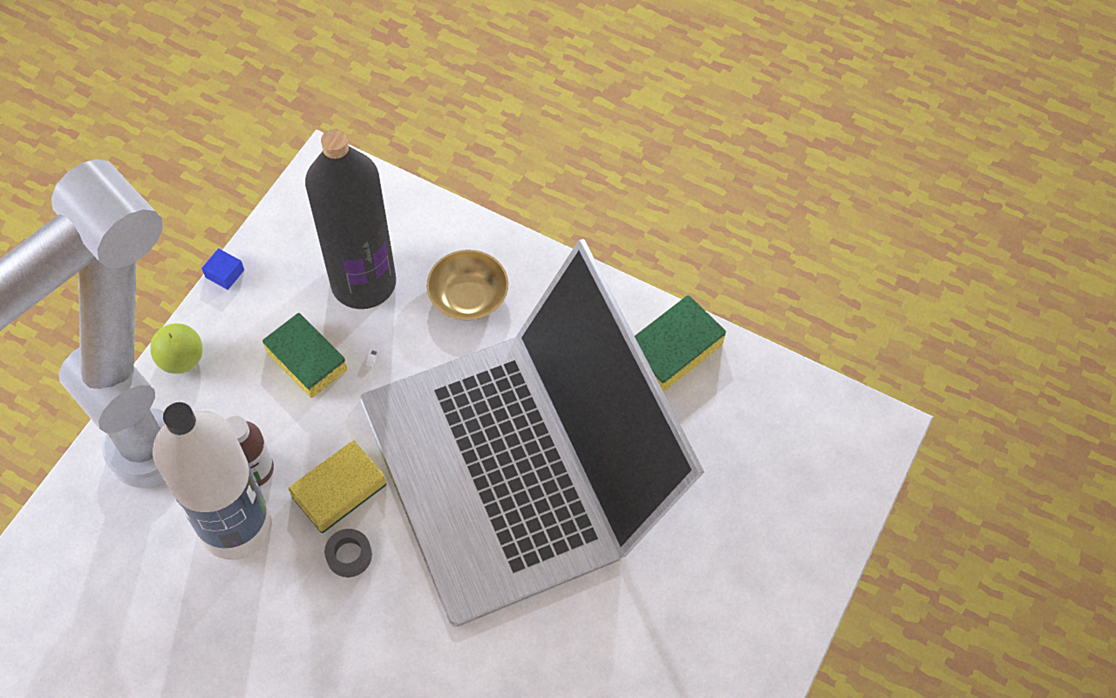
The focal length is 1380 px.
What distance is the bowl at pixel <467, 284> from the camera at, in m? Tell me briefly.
1.84 metres, roughly.
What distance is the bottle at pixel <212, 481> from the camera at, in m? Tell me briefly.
1.46 metres, roughly.
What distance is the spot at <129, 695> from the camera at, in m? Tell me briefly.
1.58 metres, roughly.
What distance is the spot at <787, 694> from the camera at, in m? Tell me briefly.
1.59 metres, roughly.
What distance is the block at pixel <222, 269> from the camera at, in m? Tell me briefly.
1.82 metres, roughly.
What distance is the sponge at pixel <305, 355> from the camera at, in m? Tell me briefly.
1.75 metres, roughly.
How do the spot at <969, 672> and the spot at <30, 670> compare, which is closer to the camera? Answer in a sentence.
That would be the spot at <30, 670>.
